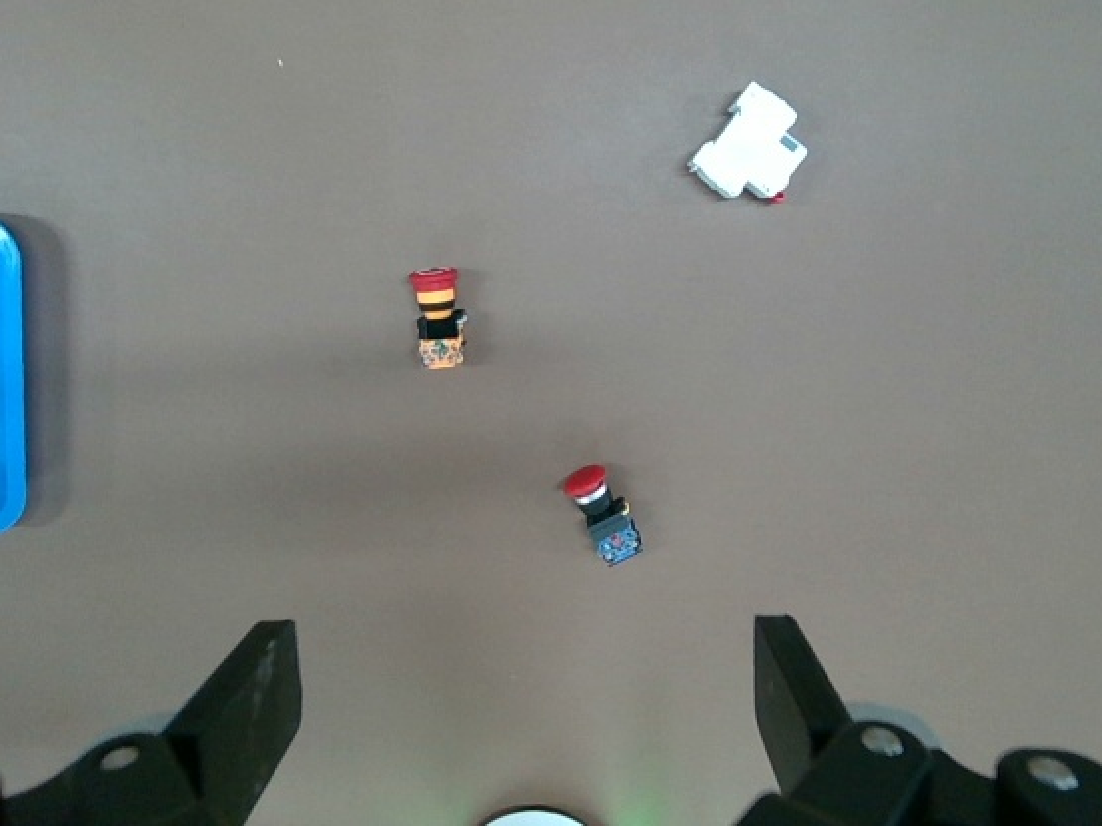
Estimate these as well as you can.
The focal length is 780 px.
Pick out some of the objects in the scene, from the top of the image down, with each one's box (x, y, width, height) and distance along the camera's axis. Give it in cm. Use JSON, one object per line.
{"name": "white toy car", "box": [689, 82, 118, 118], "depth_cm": 57.9}
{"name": "toy figure with red hat", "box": [409, 267, 58, 102], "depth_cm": 61.2}
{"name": "toy figure with red hat", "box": [563, 465, 80, 102], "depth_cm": 63.4}

